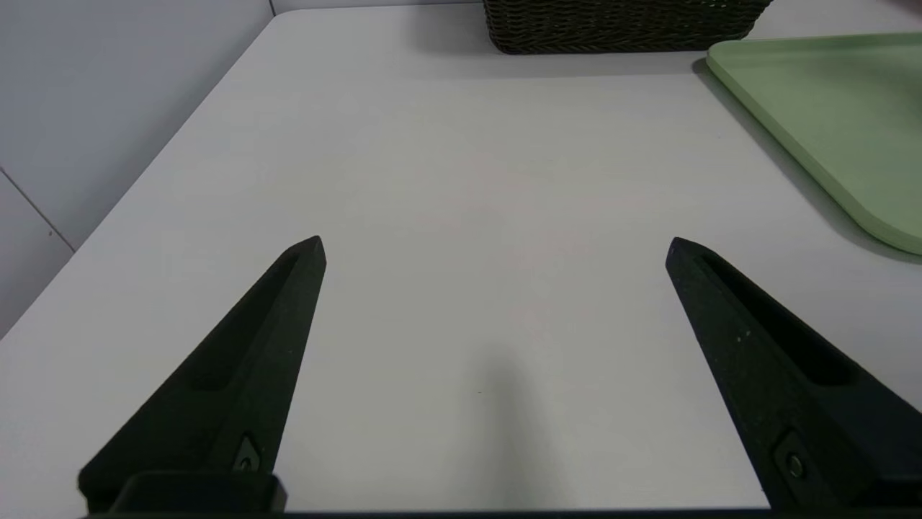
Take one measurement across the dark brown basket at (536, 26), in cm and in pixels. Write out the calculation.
True size ≈ 23.7 cm
Opposite edges: (488, 27), (752, 27)
Size in the image = 752 − 488 = 264 px
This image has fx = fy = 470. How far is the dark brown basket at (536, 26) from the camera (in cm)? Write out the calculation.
Distance from the camera = focal length × true size ÷ size in the image = 470 × 23.7 ÷ 264 = 42.2 cm
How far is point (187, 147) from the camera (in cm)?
34.2
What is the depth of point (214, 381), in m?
0.07
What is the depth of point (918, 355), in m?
0.20
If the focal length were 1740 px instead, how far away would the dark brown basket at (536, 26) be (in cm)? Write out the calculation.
Distance from the camera = focal length × true size ÷ size in the image = 1740 × 23.7 ÷ 264 = 156.2 cm
